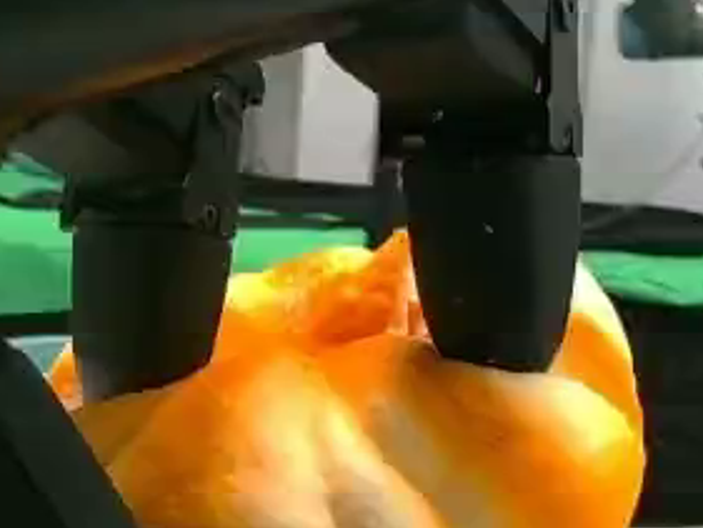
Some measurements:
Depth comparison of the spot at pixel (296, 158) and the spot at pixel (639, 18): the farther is the spot at pixel (296, 158).
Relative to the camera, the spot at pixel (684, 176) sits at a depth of 6 ft.
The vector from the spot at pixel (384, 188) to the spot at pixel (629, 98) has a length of 4 ft.
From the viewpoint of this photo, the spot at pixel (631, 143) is 7 ft away.
